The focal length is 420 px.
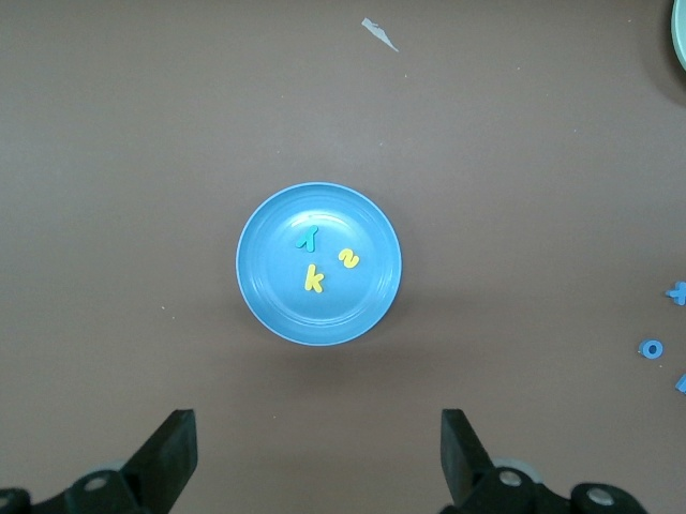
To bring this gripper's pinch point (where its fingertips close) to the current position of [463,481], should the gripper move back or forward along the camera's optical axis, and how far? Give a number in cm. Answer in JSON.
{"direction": "back", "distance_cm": 4.4}

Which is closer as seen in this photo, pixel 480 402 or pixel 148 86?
pixel 148 86

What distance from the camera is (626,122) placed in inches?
19.63

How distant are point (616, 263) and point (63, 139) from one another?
2.313ft

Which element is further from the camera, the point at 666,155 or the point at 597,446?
the point at 597,446

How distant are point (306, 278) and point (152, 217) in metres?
0.206

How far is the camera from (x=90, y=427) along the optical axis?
54.8 centimetres

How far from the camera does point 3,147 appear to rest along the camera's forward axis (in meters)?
0.509

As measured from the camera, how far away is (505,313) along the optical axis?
52.6cm

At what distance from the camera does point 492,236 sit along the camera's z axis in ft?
1.691

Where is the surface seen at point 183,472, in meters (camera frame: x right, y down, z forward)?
(-0.055, 0.071, 0.139)

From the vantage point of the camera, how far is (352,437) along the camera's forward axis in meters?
0.545

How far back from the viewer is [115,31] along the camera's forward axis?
492 millimetres

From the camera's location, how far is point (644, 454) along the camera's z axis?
0.545 metres

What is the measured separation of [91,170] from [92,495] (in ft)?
1.684

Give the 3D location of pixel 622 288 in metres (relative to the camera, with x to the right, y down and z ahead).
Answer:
(0.349, 0.034, 0.521)

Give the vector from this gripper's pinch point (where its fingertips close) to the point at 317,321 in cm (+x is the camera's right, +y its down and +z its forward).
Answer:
(-2.5, 1.3, 35.4)

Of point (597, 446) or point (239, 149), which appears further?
point (597, 446)

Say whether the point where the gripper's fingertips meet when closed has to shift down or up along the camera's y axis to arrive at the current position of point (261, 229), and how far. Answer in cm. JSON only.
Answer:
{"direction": "up", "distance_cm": 10.1}

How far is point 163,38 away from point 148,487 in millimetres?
528

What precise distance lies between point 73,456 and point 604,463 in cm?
70.8

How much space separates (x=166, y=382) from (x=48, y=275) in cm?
20.3

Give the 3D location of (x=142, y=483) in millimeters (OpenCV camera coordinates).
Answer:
(-56, 61, 113)

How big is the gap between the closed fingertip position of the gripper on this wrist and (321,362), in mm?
377

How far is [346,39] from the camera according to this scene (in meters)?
0.491
